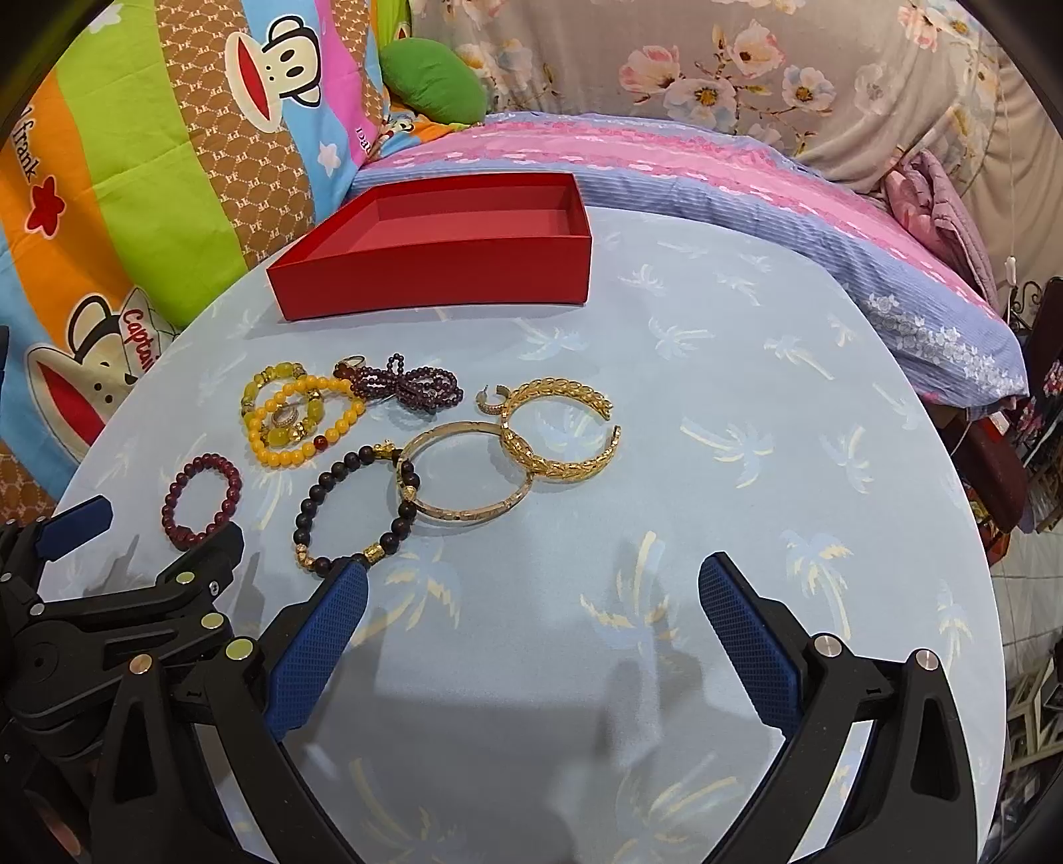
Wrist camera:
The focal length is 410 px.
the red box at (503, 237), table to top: 5.1 cm
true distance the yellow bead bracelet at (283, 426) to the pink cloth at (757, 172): 95.3 cm
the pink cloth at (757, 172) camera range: 63.9 cm
